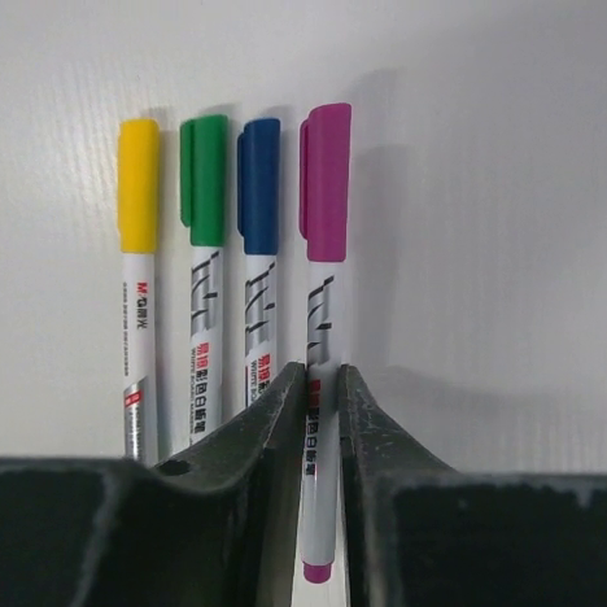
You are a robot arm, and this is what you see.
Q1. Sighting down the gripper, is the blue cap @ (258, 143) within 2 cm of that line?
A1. no

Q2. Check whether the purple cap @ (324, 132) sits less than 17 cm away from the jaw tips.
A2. yes

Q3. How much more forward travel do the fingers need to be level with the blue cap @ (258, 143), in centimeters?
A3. 5.8 cm

